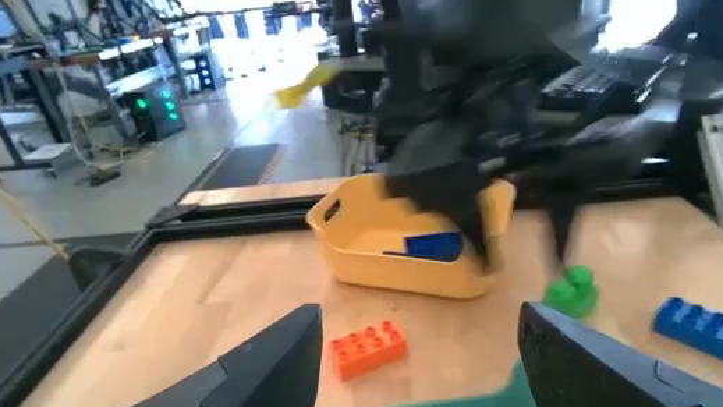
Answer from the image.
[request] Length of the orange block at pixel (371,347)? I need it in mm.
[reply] 62
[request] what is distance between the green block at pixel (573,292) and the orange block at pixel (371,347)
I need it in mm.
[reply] 184
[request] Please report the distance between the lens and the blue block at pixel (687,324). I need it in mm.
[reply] 367
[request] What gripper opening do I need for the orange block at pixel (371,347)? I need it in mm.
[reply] 32
